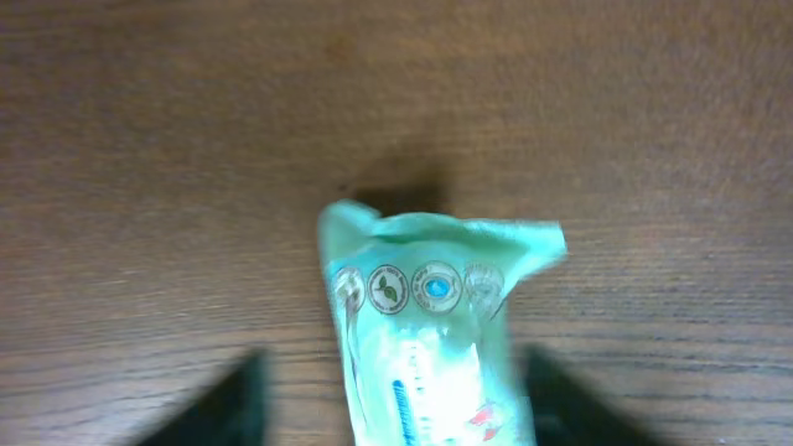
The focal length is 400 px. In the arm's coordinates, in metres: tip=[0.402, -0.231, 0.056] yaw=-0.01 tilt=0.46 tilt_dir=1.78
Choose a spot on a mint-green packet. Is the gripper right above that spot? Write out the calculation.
Mint-green packet: pixel (423, 270)
Spot straight below the gripper: (398, 353)
Offset right in the image ≈ 0.006 m
Offset up in the image ≈ 0.022 m
Image right, in the arm's axes = (cos(yaw), sin(yaw)) = (cos(-0.01), sin(-0.01)) = (1.000, -0.010)
Image up, in the arm's axes = (-sin(yaw), cos(yaw)) = (0.010, 1.000)
Move = offset right * image right + offset up * image up = 0.006 * (1.000, -0.010) + 0.022 * (0.010, 1.000) = (0.006, 0.022) m
Goal = tip + move = (0.402, -0.231) + (0.006, 0.022) = (0.408, -0.209) m
Length of the move = sqrt(0.006^2 + 0.022^2) = 0.023 m
Lined up (within 0.02 m)? 0.023 >= 0.02, so no
